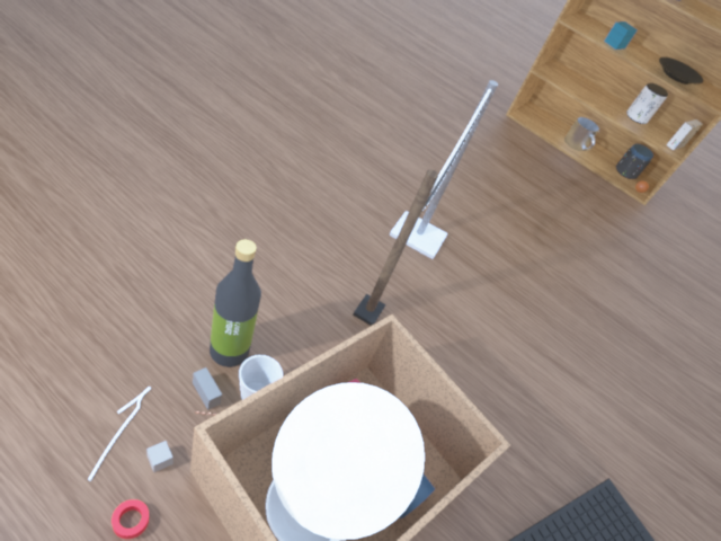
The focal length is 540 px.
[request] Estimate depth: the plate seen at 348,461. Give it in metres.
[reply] approximately 0.825 m
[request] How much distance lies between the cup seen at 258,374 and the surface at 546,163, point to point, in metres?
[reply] approximately 1.275 m
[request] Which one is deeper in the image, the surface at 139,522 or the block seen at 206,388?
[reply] the block seen at 206,388
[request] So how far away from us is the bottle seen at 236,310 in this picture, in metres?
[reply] approximately 0.901 m
